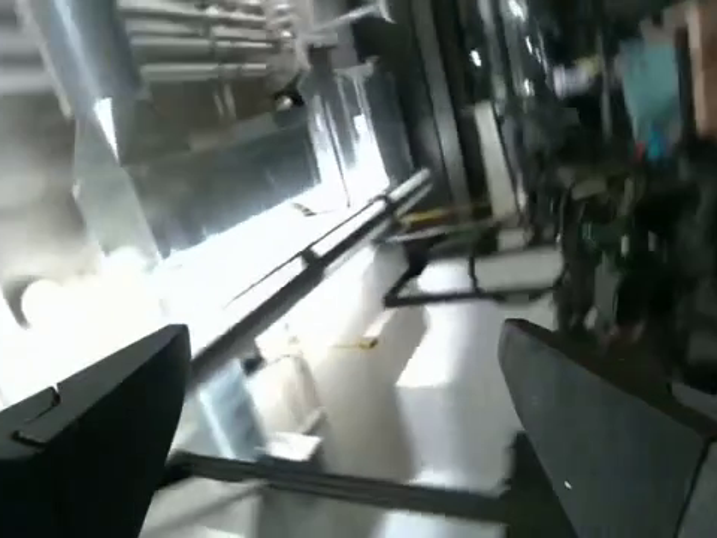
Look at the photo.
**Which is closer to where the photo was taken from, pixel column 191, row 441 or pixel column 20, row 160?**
pixel column 20, row 160

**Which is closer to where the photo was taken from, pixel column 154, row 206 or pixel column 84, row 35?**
pixel column 84, row 35

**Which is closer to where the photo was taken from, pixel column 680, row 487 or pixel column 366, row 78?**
pixel column 680, row 487

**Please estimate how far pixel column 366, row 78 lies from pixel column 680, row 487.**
around 437 cm

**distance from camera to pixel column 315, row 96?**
around 352 cm

